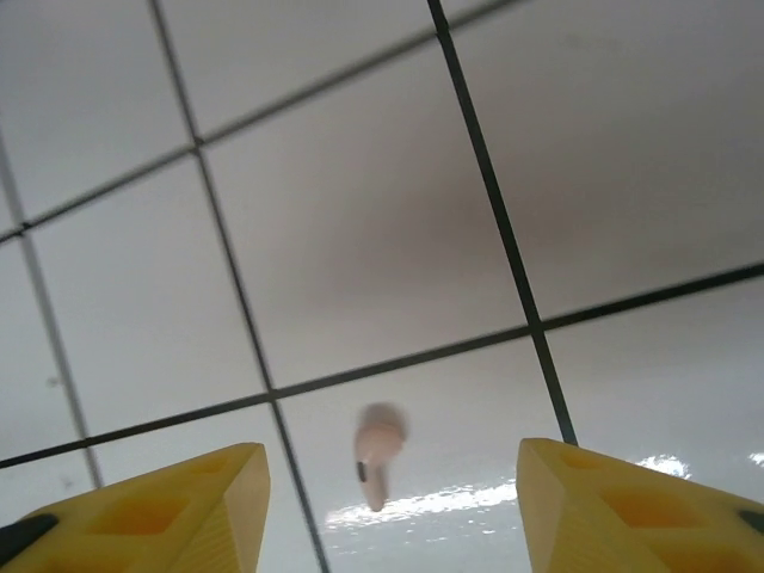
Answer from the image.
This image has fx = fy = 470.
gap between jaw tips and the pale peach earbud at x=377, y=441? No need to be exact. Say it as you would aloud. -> seventy-four millimetres
